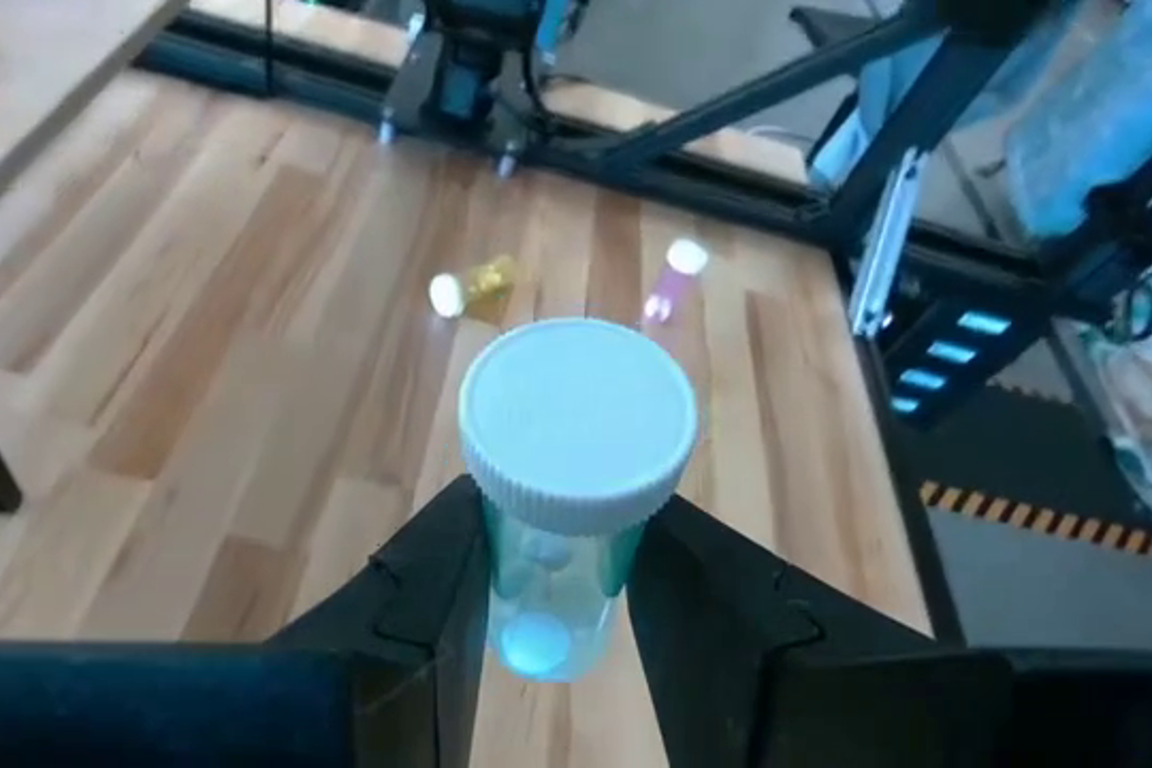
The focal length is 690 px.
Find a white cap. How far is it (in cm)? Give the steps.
Position in the image: (577, 412)
Edges: (459, 426), (696, 426)
Size in pixels = 696 - 459 = 237 px
True size ≈ 2.7 cm
Distance = focal length · true size / size in pixels = 690 · 2.7 / 237 = 7.9 cm
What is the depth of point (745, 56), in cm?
258.0
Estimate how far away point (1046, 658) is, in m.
0.04
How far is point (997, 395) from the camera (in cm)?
182.9
